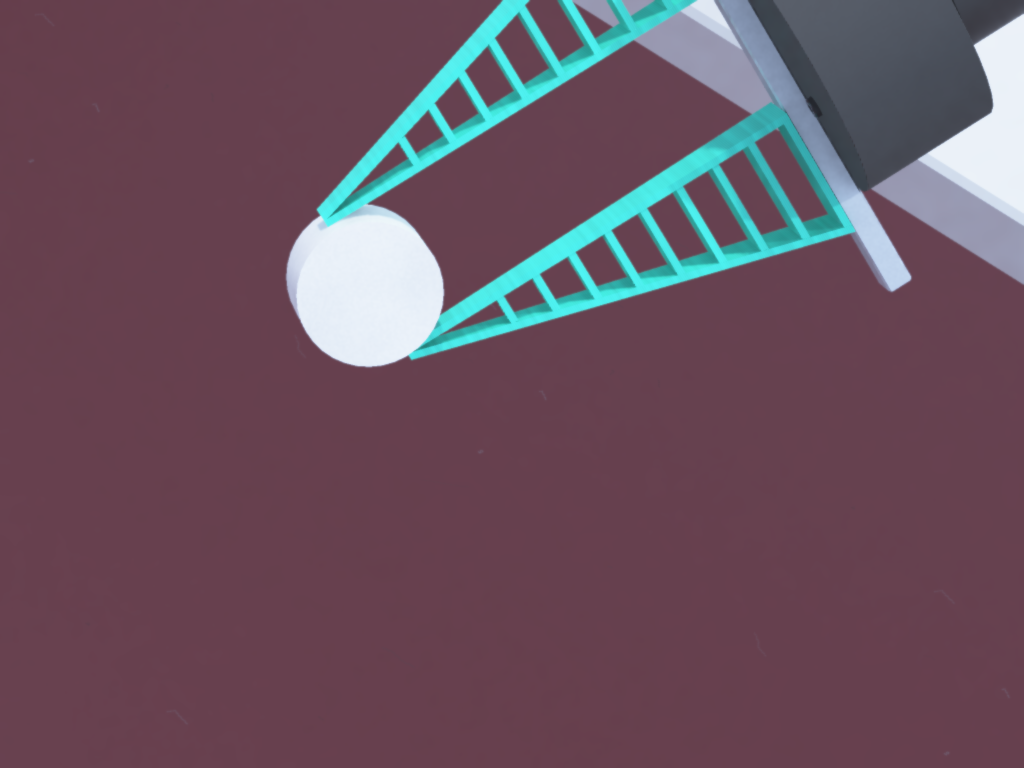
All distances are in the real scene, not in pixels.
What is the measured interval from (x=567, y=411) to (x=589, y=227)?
81.8cm

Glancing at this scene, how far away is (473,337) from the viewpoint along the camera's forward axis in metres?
0.89

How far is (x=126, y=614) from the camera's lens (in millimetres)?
1646

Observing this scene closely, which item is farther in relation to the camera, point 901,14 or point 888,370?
point 888,370

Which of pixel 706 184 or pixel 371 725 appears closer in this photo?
pixel 371 725

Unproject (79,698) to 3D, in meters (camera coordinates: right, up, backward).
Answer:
(-0.175, -0.127, -1.628)

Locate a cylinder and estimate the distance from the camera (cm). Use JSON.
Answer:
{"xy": [365, 286], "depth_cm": 87.9}

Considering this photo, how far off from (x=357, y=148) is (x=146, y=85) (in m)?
0.10

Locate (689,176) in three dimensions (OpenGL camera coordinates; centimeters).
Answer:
(3.9, 4.6, -88.9)

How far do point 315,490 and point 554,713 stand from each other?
13.8 cm

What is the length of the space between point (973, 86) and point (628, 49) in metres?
0.93

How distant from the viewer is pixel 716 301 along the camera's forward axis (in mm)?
1742

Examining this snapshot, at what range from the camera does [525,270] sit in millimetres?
892

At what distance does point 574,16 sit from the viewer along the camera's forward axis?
0.88 m

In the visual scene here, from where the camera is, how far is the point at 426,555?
167.4cm

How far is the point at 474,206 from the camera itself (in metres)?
1.75

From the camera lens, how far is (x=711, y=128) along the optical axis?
1778 mm

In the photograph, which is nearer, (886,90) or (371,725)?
(886,90)
